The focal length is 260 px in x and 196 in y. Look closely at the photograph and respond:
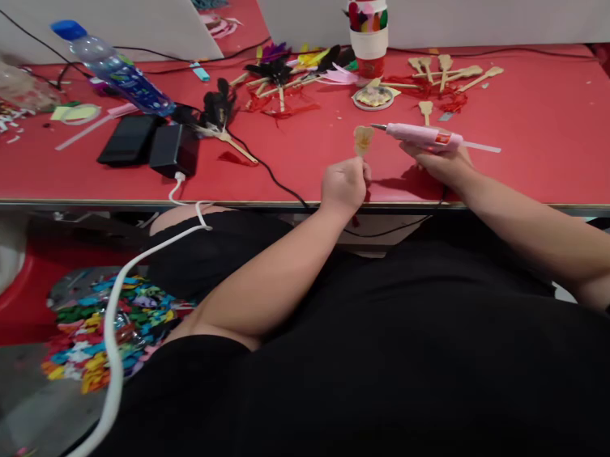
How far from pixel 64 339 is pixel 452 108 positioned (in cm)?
123.1

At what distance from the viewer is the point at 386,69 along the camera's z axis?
0.560 meters

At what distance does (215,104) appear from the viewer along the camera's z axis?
1.979 ft

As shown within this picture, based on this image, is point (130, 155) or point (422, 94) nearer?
point (422, 94)

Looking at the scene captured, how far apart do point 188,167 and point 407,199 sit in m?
0.412

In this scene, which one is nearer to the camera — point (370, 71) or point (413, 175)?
point (413, 175)

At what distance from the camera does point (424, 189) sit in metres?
0.415

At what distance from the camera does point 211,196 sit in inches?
20.72

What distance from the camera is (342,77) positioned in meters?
0.559

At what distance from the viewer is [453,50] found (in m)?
0.533

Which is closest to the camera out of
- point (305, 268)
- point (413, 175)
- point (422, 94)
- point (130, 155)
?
point (305, 268)

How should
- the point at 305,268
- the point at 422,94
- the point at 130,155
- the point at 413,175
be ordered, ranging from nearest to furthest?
the point at 305,268
the point at 413,175
the point at 422,94
the point at 130,155

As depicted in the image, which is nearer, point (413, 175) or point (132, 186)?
point (413, 175)

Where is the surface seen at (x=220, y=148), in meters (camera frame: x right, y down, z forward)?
(-0.163, -0.213, 0.565)

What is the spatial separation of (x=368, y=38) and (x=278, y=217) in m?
0.485

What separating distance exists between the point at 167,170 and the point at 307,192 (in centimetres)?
25.2

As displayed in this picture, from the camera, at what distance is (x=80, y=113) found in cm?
72.6

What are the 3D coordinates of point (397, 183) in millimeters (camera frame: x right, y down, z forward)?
(160, -103, 429)

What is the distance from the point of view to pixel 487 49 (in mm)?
507

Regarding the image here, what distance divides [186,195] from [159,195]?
0.056 metres

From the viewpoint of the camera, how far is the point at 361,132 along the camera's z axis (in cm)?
34.6

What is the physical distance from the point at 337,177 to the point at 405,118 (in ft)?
0.923

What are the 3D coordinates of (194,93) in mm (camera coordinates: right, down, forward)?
(-256, -432, 677)
